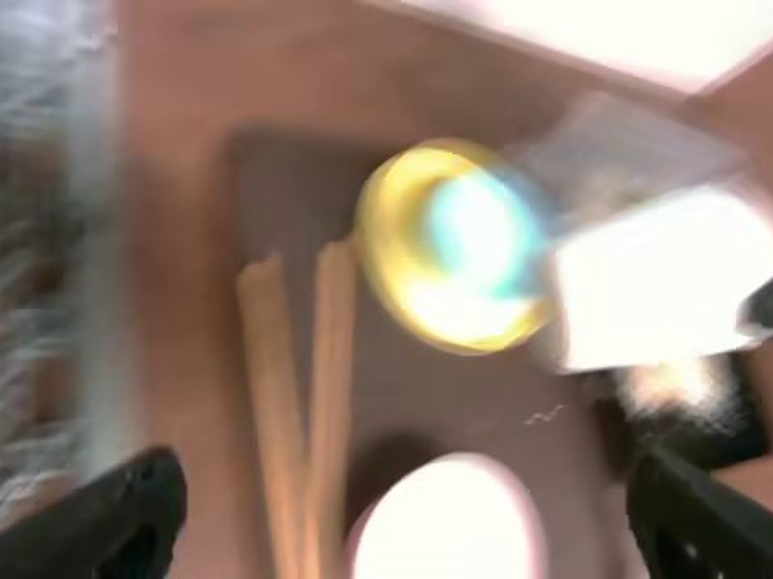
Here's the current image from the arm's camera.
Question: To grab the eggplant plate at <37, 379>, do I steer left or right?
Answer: not in frame

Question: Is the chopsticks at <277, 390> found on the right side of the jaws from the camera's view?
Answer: no

